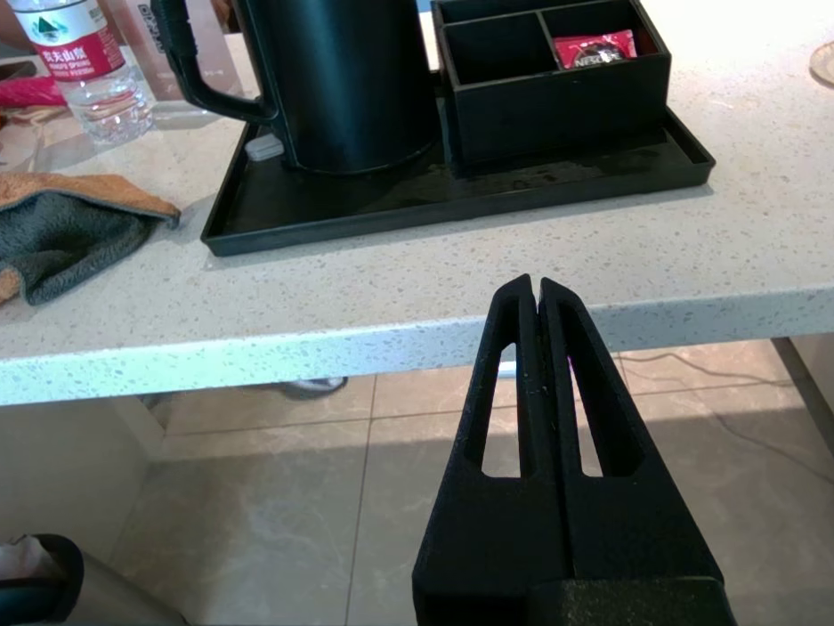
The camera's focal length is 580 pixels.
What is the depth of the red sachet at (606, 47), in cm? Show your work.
Real size ≈ 6.2 cm
Edge pixels: (558, 53), (635, 44)
Size in pixels = sqrt((635 - 558)^2 + (53 - 44)^2) = 78 px
Distance = focal length * real size / size in pixels = 580 * 6.2 / 78 = 46.1 cm
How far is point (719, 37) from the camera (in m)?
0.60
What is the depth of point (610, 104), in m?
0.45
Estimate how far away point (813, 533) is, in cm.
108.6
